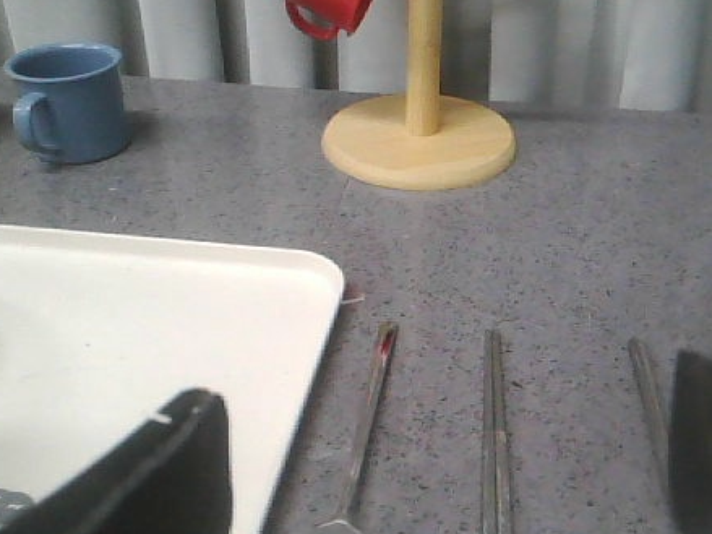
Q1. How far are the pincers' tips from the slim shiny metal handle at <388, 330>? In millimeters, please. Roughly is fine.
A1. 310 mm.

Q2. In this picture, how far from the camera is the white plate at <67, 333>? In millimeters, please. Roughly is fine.
A2. 413 mm.

Q3. How should I move, left or right, to get my gripper in line with the white plate?
A3. Left.

